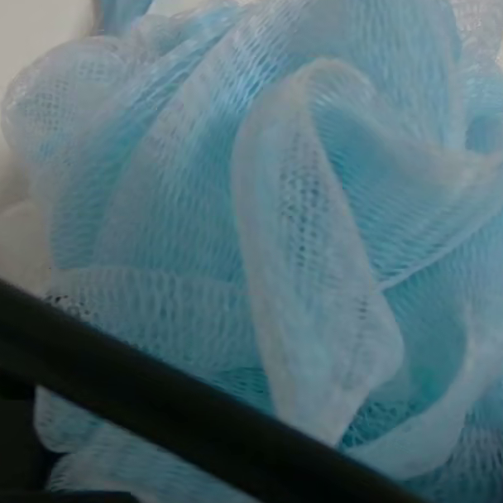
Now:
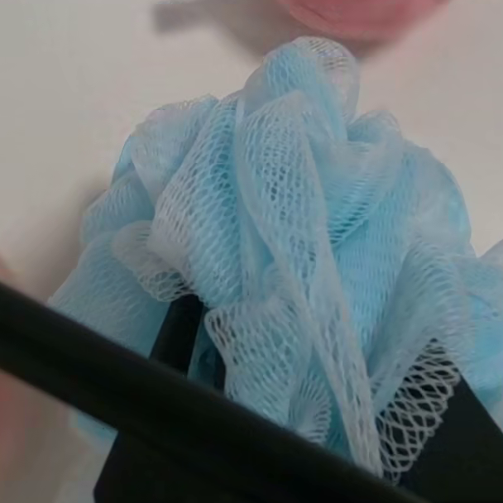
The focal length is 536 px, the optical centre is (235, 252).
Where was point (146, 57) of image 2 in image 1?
out of view
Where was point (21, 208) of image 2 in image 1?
out of view
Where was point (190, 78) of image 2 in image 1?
out of view
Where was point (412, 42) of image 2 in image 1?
out of view
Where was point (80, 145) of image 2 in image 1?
out of view
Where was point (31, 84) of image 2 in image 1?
out of view
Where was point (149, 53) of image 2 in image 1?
out of view
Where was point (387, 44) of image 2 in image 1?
out of view
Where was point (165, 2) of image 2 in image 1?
out of view
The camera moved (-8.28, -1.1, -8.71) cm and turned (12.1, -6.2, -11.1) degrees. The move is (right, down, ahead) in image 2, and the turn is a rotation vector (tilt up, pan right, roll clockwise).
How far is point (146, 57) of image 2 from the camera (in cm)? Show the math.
In image 1: out of view, so can't triangulate
Depth ~ 29.0 cm
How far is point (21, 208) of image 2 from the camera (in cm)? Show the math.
In image 1: out of view, so can't triangulate
Depth ~ 27.7 cm
